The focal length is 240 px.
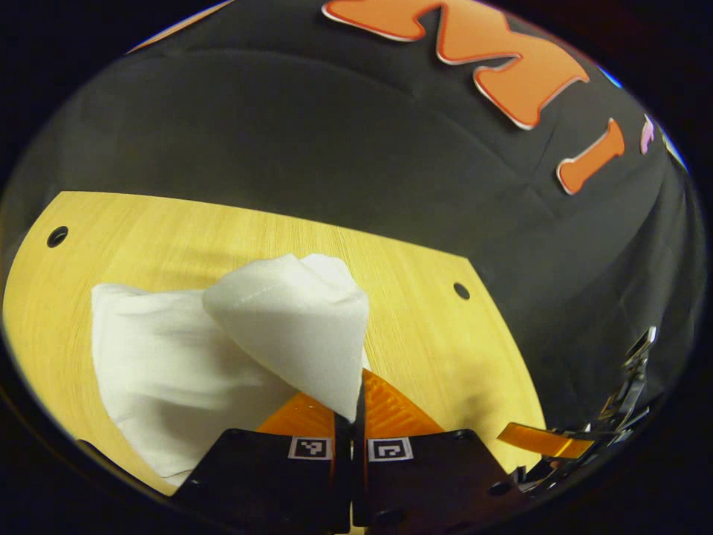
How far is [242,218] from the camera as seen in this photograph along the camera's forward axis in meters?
0.372

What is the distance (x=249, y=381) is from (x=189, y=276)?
0.662ft

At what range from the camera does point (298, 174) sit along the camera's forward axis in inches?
13.44

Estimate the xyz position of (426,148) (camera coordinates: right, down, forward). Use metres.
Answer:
(0.113, -0.216, 0.324)

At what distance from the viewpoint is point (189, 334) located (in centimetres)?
17.7

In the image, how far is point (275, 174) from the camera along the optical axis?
332mm

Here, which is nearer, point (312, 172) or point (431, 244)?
point (312, 172)

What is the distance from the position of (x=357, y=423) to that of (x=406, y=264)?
0.433 meters

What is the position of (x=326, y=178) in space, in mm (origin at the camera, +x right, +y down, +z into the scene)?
(-48, -164, 358)

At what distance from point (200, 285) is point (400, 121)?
386mm

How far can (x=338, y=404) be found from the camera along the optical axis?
0.095m

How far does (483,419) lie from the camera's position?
0.309 m

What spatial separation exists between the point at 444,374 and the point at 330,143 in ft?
1.488

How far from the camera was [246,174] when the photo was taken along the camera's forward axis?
0.319m

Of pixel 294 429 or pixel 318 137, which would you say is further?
pixel 318 137

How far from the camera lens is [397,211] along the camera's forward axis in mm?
450

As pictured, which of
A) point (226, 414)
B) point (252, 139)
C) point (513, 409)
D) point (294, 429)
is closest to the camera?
point (294, 429)

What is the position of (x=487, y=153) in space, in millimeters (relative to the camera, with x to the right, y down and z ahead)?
(238, -235, 336)

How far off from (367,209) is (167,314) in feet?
1.233

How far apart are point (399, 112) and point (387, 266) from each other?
314mm

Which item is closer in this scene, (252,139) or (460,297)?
(252,139)

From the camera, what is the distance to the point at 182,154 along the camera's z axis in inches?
9.75

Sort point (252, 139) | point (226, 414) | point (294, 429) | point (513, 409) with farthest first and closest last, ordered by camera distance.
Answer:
1. point (513, 409)
2. point (252, 139)
3. point (226, 414)
4. point (294, 429)
